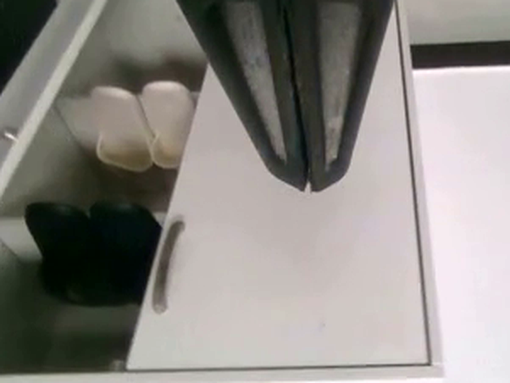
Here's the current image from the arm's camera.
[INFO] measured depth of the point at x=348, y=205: 44.7 centimetres
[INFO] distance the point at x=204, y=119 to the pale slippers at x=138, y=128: 19.2 centimetres
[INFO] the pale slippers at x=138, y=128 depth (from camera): 72.6 centimetres
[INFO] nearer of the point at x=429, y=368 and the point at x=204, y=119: the point at x=429, y=368
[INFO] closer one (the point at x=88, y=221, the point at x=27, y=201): the point at x=88, y=221
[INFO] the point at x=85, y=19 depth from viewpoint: 71.1 centimetres
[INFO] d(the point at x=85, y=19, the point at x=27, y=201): 22.7 centimetres
